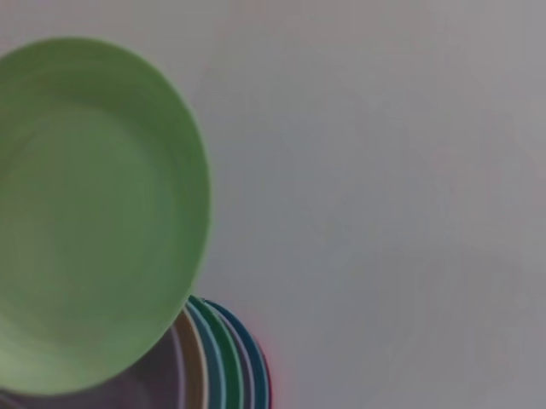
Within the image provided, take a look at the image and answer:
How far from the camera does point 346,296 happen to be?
1.695ft

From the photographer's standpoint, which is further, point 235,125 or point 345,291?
point 235,125

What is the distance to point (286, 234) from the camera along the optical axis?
1.846ft

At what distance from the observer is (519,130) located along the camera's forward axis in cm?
51.8

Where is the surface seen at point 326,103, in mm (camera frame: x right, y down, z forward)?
(55, -119, 600)

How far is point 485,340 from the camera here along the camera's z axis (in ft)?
1.533

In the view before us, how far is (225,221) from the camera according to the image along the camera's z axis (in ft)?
1.945

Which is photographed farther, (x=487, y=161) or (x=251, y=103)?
(x=251, y=103)

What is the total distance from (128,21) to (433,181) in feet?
1.505

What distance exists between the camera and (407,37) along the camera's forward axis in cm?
59.1

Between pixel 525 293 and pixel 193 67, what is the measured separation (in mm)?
466

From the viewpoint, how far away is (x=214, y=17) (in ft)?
2.245

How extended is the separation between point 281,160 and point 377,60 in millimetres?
160

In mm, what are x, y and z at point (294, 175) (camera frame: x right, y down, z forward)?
(18, -34, 583)

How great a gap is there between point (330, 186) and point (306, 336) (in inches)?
6.39

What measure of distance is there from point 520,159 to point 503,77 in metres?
0.093

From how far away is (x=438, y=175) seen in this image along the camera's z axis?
531 mm

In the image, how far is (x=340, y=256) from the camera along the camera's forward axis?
0.534 metres

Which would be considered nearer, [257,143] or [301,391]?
[301,391]

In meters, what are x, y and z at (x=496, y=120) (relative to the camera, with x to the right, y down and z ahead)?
(0.221, -0.087, 0.529)

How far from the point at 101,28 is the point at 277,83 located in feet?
0.876
